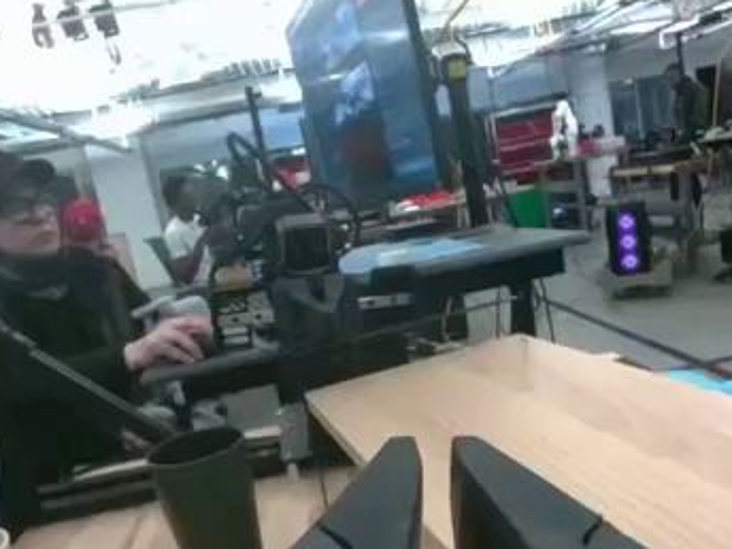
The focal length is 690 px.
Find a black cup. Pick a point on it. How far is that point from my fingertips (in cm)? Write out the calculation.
Where the fingertips would meet: pixel (433, 458), depth ≈ 10.9 cm
Black cup: pixel (201, 467), depth ≈ 50.4 cm
Ahead = object depth - fingertip depth = 50.4 - 10.9 = 39.5 cm
Right of the fingertips ≈ -13.1 cm
Down from the fingertips ≈ 7.4 cm
Total distance = sqrt(ahead^2 + right^2 + down^2) = sqrt(39.5^2 + (-13.1)^2 + 7.4^2) = 42.3 cm
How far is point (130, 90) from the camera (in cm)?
469.3
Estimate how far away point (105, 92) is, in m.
4.681
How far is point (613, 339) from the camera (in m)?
3.936
